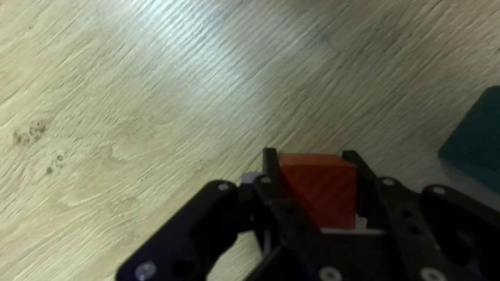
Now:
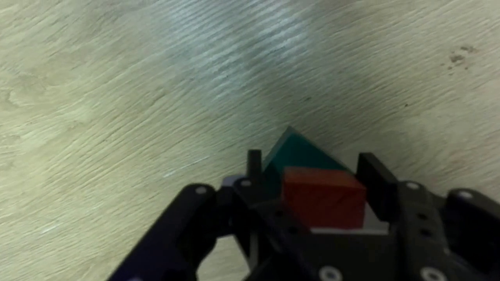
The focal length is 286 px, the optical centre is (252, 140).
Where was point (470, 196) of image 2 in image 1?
on the gripper
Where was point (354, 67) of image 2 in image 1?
out of view
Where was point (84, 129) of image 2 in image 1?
[215, 166]
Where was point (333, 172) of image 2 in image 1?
moved
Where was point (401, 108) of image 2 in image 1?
out of view
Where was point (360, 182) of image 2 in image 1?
on the gripper
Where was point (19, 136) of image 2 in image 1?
[135, 198]
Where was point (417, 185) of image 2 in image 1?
on the gripper
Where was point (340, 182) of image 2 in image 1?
moved
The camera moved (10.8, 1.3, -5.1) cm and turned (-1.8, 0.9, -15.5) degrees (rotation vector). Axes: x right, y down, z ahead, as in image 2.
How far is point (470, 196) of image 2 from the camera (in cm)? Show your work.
Same point in image 1: it moves with the camera, so can't triangulate
Depth by eye ≈ 11.3 cm
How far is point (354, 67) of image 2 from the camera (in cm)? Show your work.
Same point in image 1: out of view, so can't triangulate
Depth by eye ≈ 21.3 cm
